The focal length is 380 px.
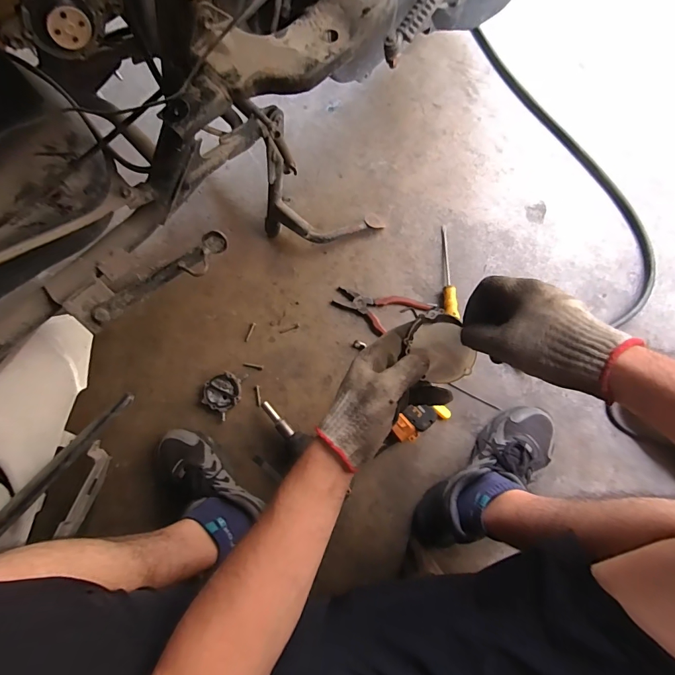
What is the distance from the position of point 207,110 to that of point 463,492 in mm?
590

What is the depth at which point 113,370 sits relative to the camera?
71.2cm

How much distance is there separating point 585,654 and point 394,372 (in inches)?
10.10

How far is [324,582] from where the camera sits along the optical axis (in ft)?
2.012

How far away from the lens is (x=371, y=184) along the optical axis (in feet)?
2.617

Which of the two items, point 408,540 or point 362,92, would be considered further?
point 362,92

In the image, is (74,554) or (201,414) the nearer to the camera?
(74,554)

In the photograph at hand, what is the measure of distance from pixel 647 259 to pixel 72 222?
0.985 m

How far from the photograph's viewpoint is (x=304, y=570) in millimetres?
336

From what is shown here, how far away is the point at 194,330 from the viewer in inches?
29.01

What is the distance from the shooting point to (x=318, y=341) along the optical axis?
724mm

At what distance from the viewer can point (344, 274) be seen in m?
0.752

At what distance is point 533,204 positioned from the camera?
78.7 centimetres

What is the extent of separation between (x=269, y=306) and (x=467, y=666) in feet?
1.958

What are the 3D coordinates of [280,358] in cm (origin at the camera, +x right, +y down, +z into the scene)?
(-11.0, 4.0, 72.0)

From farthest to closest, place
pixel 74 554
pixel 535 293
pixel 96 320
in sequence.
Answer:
pixel 96 320
pixel 74 554
pixel 535 293

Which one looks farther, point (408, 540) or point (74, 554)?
point (408, 540)

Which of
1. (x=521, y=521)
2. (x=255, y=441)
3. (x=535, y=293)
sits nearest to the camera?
(x=535, y=293)

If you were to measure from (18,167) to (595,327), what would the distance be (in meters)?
0.607

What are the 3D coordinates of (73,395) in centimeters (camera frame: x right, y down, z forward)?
(-46.4, 10.2, 66.2)

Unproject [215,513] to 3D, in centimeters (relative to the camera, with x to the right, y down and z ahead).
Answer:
(-17.4, 25.1, 53.6)

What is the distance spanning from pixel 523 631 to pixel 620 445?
1.641 ft

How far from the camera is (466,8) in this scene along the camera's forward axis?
0.571m
